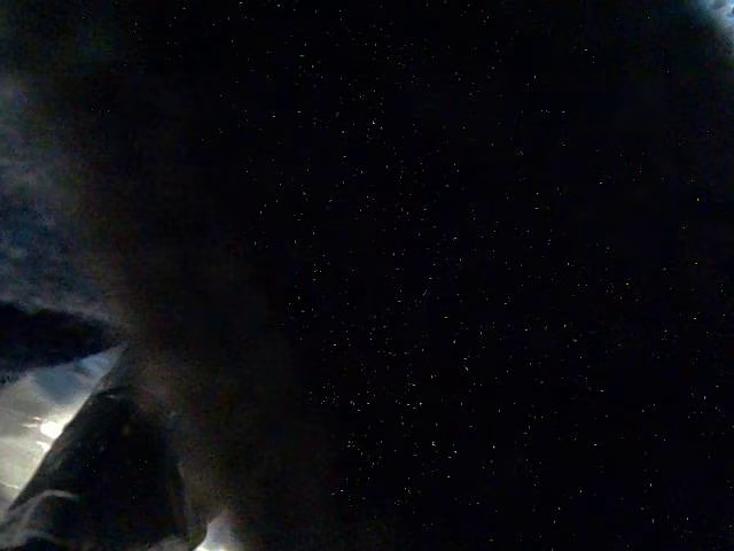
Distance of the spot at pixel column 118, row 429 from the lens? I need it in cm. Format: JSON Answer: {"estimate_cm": 6.5}
